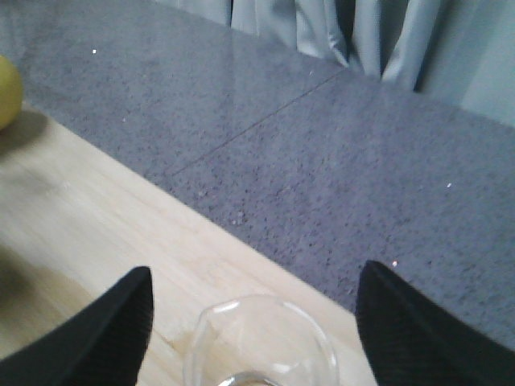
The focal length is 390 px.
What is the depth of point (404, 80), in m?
0.463
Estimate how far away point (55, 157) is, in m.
0.295
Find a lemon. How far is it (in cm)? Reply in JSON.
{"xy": [11, 88], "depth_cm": 28.8}
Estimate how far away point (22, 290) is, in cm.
20.7
